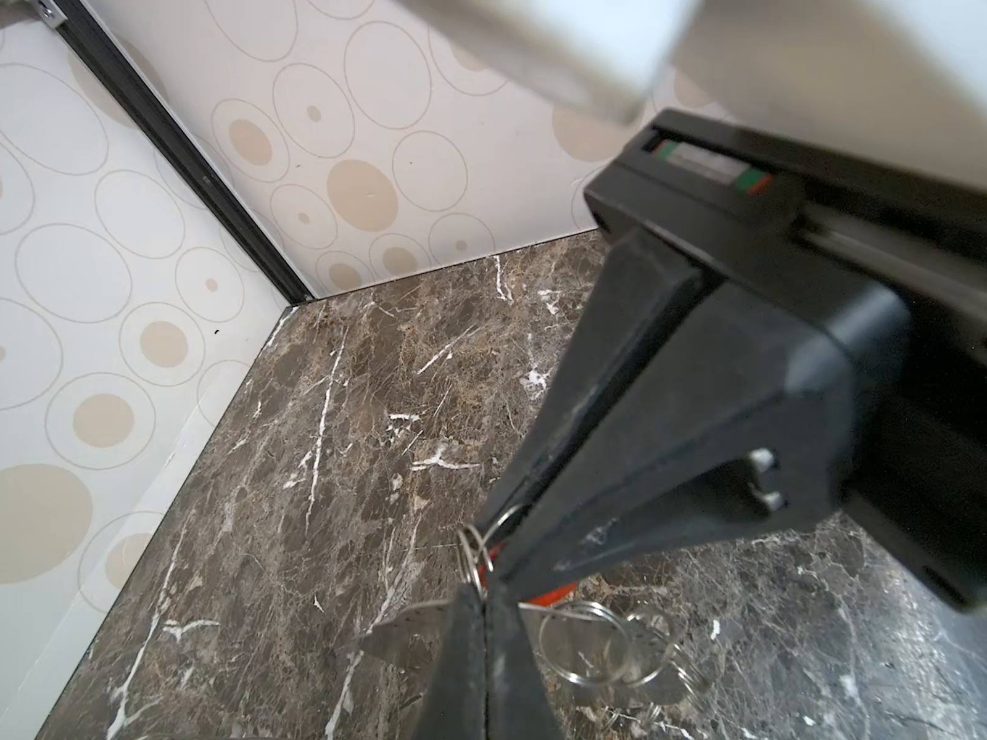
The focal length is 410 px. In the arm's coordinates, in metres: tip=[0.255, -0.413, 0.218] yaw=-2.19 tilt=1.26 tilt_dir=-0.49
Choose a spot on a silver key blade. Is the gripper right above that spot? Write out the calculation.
Silver key blade: at (401, 634)
Spot straight below the gripper: (616, 720)
Offset right in the image ≈ -0.143 m
Offset up in the image ≈ 0.053 m
Image right, in the arm's axes = (cos(yaw), sin(yaw)) = (cos(-2.19), sin(-2.19)) = (-0.580, -0.814)
Image up, in the arm's axes = (-sin(yaw), cos(yaw)) = (0.814, -0.580)
Move = offset right * image right + offset up * image up = -0.143 * (-0.580, -0.814) + 0.053 * (0.814, -0.580) = (0.126, 0.086) m
Goal = tip + move = (0.255, -0.413) + (0.126, 0.086) = (0.381, -0.327) m
Length of the move = sqrt(0.126^2 + 0.086^2) = 0.153 m
Lined up (within 0.02 m)? 0.153 >= 0.02, so no
